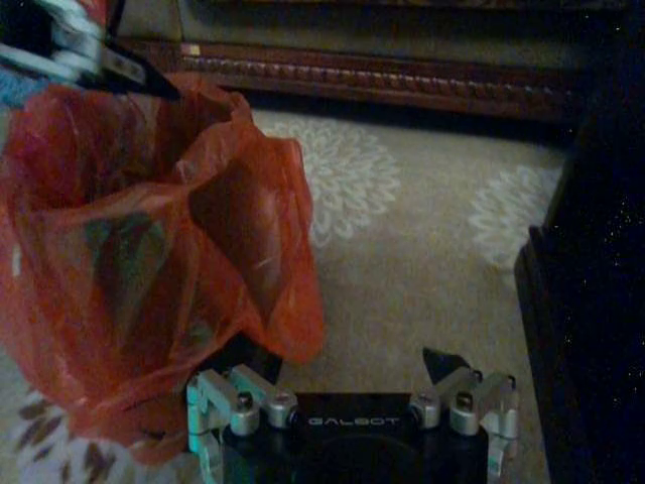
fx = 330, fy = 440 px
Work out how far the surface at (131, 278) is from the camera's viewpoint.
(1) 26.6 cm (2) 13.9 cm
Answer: 1
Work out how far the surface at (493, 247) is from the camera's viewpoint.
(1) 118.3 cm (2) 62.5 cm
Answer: 2
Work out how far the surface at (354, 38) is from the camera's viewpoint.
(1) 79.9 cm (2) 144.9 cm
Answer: 1
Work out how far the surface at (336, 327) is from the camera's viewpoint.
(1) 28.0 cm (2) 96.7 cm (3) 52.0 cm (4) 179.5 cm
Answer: 3
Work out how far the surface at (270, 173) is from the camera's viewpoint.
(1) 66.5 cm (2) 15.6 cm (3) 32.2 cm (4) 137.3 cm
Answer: 3
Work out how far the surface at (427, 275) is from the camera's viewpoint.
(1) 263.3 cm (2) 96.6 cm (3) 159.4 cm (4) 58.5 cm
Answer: 4
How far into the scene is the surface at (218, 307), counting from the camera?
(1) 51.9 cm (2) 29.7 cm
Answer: 2
